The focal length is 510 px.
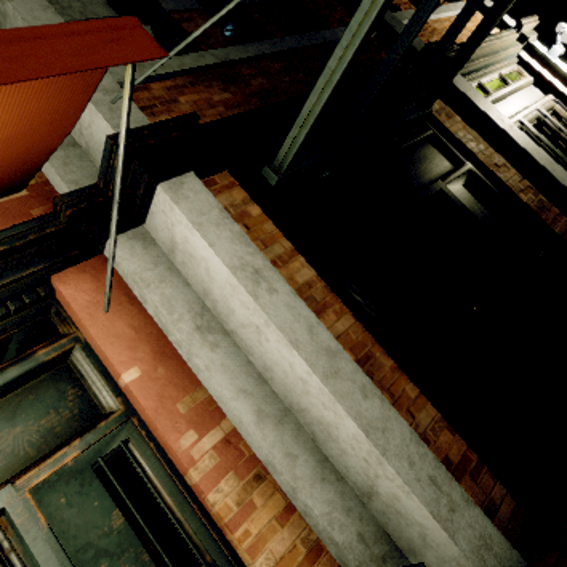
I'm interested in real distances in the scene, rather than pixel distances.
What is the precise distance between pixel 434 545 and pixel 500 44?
6955mm

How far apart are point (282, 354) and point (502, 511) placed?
5.45 feet

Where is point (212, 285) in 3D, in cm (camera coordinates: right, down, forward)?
(-46, 0, 343)

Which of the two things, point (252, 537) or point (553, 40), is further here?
point (553, 40)

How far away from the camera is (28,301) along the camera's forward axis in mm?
3325

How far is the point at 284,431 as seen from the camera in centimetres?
333

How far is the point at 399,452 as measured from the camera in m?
3.05

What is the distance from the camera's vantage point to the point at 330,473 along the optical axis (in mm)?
3314

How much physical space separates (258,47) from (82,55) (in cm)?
343

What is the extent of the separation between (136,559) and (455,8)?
7.81m

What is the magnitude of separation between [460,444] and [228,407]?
1.52 m

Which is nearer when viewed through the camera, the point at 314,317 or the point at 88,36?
the point at 88,36

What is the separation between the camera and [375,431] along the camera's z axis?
3053 millimetres

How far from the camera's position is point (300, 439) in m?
3.34

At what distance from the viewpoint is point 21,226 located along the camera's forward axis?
3264mm

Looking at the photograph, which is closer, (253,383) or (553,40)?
(253,383)

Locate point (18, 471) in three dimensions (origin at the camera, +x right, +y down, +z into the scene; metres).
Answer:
(-1.45, 1.01, 3.01)

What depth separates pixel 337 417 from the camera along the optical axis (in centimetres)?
312

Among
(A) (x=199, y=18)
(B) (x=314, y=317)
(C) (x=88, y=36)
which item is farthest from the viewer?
(A) (x=199, y=18)

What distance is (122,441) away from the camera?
327 centimetres

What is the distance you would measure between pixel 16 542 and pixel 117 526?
40.6 inches

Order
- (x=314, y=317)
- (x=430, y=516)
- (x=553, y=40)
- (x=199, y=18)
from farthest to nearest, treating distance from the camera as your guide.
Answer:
(x=553, y=40), (x=199, y=18), (x=314, y=317), (x=430, y=516)

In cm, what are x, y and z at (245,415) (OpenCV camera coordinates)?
(-22, 79, 328)
